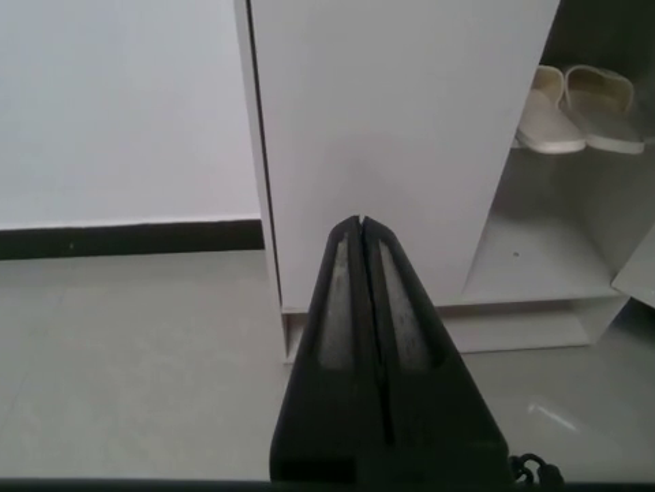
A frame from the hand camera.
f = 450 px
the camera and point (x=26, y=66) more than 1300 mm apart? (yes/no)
No.
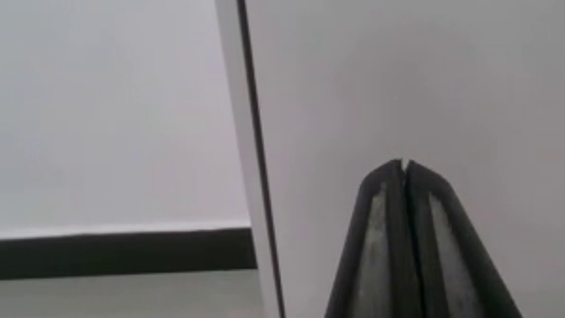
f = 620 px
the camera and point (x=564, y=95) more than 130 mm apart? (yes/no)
Yes.
